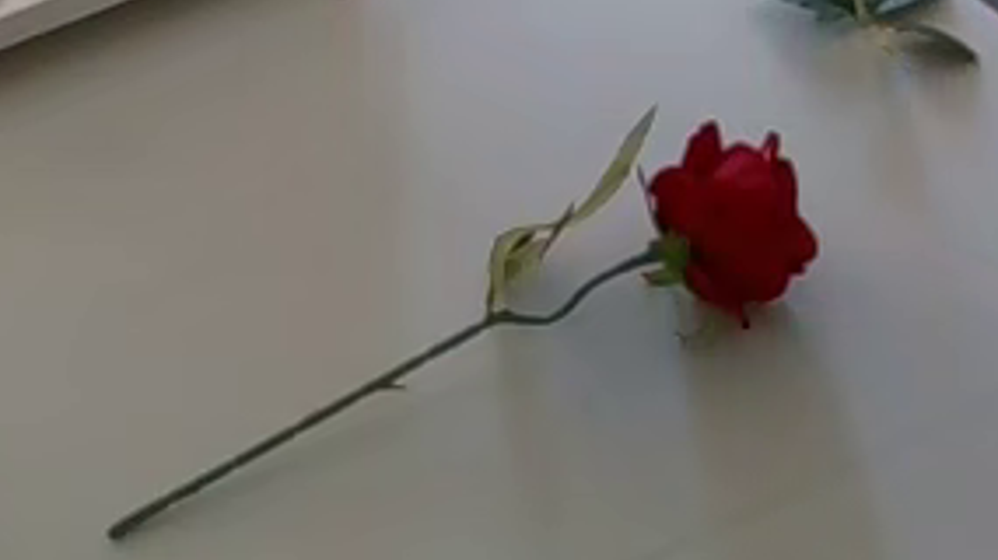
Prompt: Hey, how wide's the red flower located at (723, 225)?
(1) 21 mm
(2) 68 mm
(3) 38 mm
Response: 2

